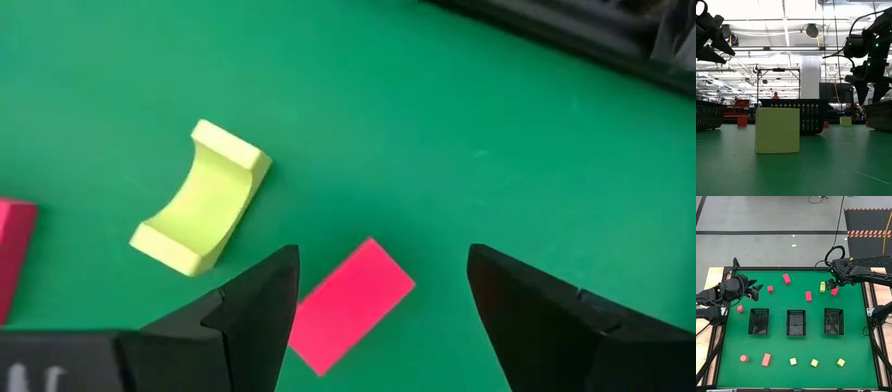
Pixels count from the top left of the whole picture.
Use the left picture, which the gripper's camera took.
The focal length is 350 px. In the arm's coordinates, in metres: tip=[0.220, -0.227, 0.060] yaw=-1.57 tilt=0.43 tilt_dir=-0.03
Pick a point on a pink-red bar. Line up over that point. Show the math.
Pink-red bar: at (350, 305)
Where the gripper would land: (371, 246)
Error right in the image ≈ -0.009 m
Error up in the image ≈ -0.025 m
Image right, in the arm's axes = (cos(yaw), sin(yaw)) = (cos(-1.57), sin(-1.57)) = (0.001, -1.000)
Image up, in the arm's axes = (-sin(yaw), cos(yaw)) = (1.000, 0.001)
Move = error right × image right + error up × image up = -0.009 × (0.001, -1.000) + (-0.025) × (1.000, 0.001) = (-0.025, 0.009) m
Target = tip + move = (0.220, -0.227) + (-0.025, 0.009) = (0.195, -0.218) m
Length of the move = √((-0.025)² + 0.009²) = 0.027 m
Lined up before the move (within 0.02 m)? 0.027 ≥ 0.02, so no
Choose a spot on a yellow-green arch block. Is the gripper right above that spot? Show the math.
Yellow-green arch block: at (203, 198)
Where the gripper would land: (371, 246)
Error right in the image ≈ -0.075 m
Error up in the image ≈ 0.021 m
Image right, in the arm's axes = (cos(yaw), sin(yaw)) = (cos(-1.57), sin(-1.57)) = (0.001, -1.000)
Image up, in the arm's axes = (-sin(yaw), cos(yaw)) = (1.000, 0.001)
Move = error right × image right + error up × image up = -0.075 × (0.001, -1.000) + 0.021 × (1.000, 0.001) = (0.021, 0.075) m
Target = tip + move = (0.220, -0.227) + (0.021, 0.075) = (0.241, -0.152) m
Length of the move = √(0.021² + 0.075²) = 0.078 m
Lined up (within 0.02 m)? 0.078 ≥ 0.02, so no
